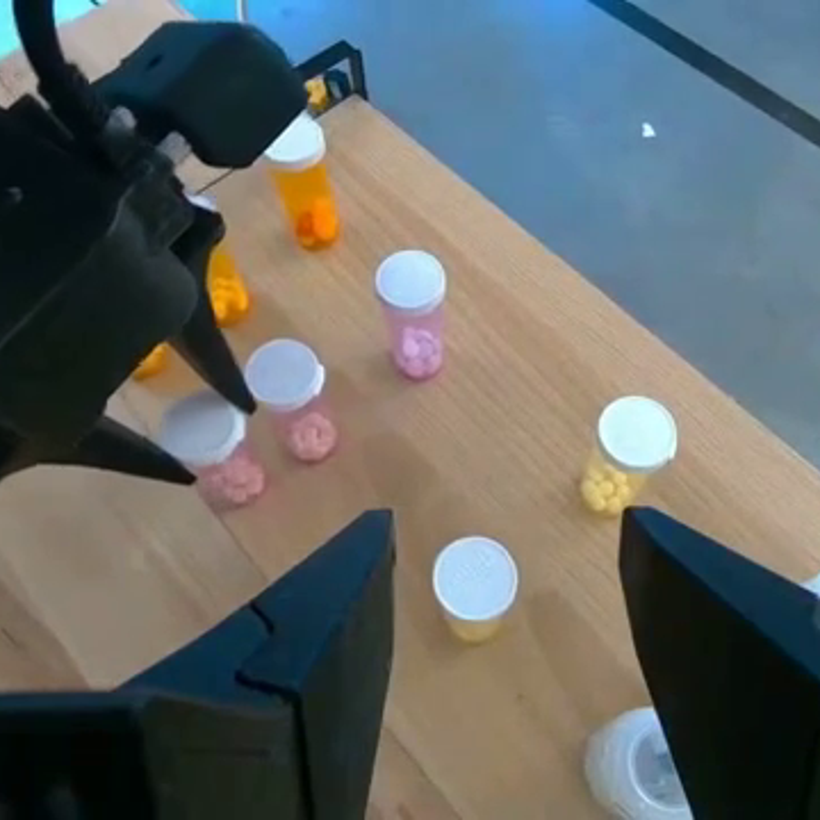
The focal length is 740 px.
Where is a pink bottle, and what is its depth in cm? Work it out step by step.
Location: (413, 274)
Endpoints: (386, 315), (443, 315)
Apparent size = 443 − 386 = 57 px
Real size ≈ 2.2 cm
Distance = focal length × real size / apparent size = 740 × 2.2 / 57 = 28.6 cm
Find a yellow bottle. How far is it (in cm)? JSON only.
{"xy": [322, 231], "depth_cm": 35.4}
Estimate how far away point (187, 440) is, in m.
0.25
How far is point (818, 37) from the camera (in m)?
1.88
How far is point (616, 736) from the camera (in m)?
0.25
